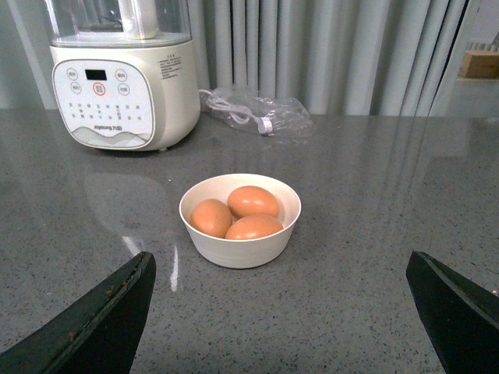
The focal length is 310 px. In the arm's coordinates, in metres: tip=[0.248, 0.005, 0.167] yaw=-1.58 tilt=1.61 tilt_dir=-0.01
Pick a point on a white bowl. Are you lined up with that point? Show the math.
White bowl: pixel (224, 252)
Where the gripper would land, going straight down: below the picture
Offset right in the picture ≈ -0.033 m
Offset up in the picture ≈ 0.135 m
Picture right, in the arm's axes = (cos(yaw), sin(yaw)) = (cos(-1.58), sin(-1.58)) = (-0.009, -1.000)
Picture up, in the arm's axes = (-sin(yaw), cos(yaw)) = (1.000, -0.009)
Move = offset right · picture right + offset up · picture up = -0.033 · (-0.009, -1.000) + 0.135 · (1.000, -0.009) = (0.135, 0.032) m
Target = tip + move = (0.248, 0.005) + (0.135, 0.032) = (0.383, 0.037) m
Length of the move = √(0.135² + 0.032²) = 0.139 m
Lined up (within 0.02 m)? 0.139 ≥ 0.02, so no
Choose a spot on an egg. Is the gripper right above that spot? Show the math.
Egg: pixel (253, 226)
Where the gripper would land, going straight down: below the picture
Offset right in the picture ≈ -0.007 m
Offset up in the picture ≈ 0.151 m
Picture right, in the arm's axes = (cos(yaw), sin(yaw)) = (cos(-1.58), sin(-1.58)) = (-0.009, -1.000)
Picture up, in the arm's axes = (-sin(yaw), cos(yaw)) = (1.000, -0.009)
Move = offset right · picture right + offset up · picture up = -0.007 · (-0.009, -1.000) + 0.151 · (1.000, -0.009) = (0.151, 0.006) m
Target = tip + move = (0.248, 0.005) + (0.151, 0.006) = (0.399, 0.011) m
Length of the move = √(0.151² + 0.006²) = 0.151 m
Lined up (within 0.02 m)? 0.151 ≥ 0.02, so no
